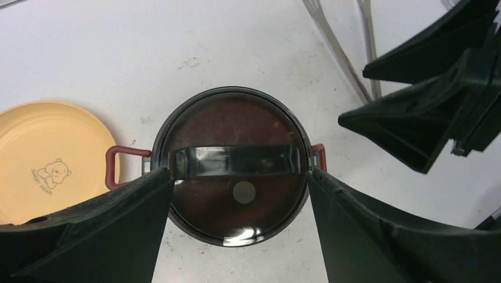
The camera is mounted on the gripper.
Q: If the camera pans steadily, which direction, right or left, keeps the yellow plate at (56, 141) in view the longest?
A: left
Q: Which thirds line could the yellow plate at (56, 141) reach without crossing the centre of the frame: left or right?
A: left
